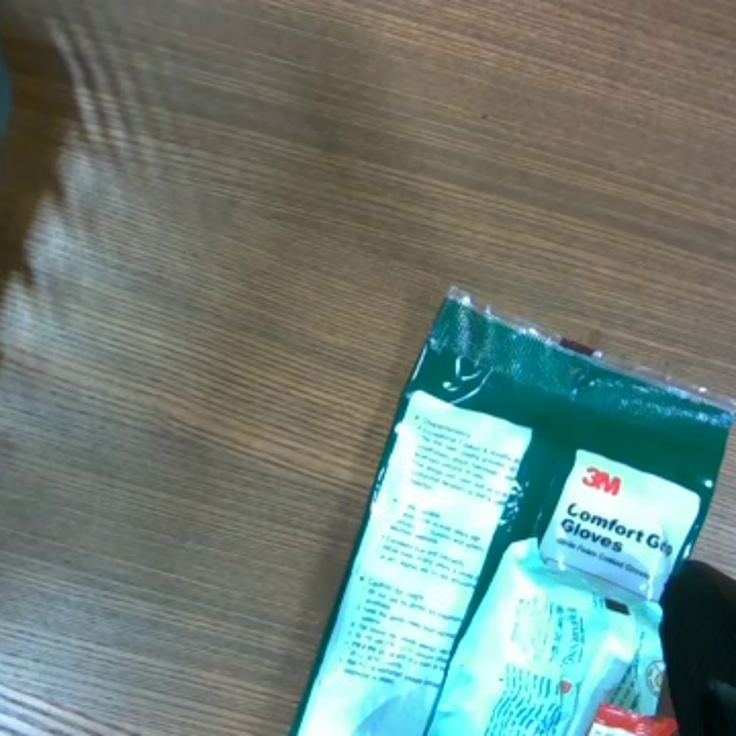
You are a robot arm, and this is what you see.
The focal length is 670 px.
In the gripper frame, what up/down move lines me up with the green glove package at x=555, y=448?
7.7cm down
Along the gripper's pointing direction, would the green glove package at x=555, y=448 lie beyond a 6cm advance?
Yes
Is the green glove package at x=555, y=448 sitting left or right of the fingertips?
right
